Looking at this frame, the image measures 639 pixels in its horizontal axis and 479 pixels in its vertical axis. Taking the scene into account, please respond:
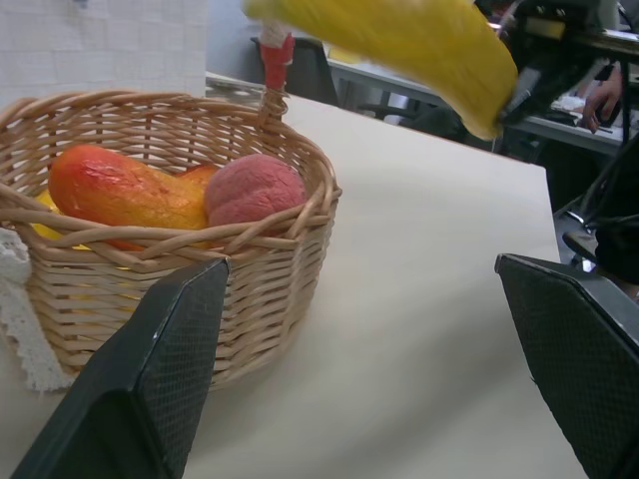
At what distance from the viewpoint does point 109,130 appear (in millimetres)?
266

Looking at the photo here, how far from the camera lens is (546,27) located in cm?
21.6

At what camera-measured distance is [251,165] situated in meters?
0.22

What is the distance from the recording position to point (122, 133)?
27.3 cm

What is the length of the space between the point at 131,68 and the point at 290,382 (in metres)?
0.39

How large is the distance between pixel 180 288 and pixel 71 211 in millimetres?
142

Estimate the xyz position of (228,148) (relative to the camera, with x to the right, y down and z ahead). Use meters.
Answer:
(-0.073, -0.075, 0.316)

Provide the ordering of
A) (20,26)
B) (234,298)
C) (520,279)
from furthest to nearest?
(20,26) > (234,298) > (520,279)

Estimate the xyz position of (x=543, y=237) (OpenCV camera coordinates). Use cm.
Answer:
(27.1, -0.5, 47.4)

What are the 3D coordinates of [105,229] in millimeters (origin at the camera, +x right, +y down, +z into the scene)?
(-70, -4, 129)

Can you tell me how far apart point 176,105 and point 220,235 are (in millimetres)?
195

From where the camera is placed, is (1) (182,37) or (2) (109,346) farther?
(1) (182,37)

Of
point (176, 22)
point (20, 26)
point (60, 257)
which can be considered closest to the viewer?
point (60, 257)

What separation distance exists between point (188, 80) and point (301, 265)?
40.0cm

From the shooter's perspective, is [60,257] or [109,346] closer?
[109,346]

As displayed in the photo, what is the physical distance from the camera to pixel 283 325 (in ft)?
0.67

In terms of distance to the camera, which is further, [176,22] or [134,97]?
[176,22]

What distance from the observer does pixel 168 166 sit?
0.994ft

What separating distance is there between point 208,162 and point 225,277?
0.782 ft

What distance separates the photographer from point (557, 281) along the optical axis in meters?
0.08

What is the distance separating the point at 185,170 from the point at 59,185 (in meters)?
0.13

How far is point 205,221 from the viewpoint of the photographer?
0.22m

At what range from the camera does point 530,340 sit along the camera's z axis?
8.6 cm
